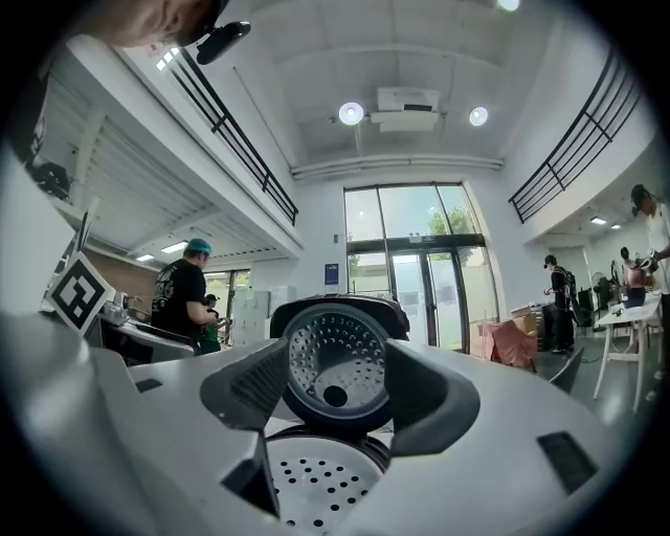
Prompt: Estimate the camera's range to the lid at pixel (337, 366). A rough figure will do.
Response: 27 cm.

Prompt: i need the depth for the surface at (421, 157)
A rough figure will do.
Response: 328 cm.

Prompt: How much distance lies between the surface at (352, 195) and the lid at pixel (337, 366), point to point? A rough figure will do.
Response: 434 cm.

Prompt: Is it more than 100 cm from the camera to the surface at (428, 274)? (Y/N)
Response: Y.

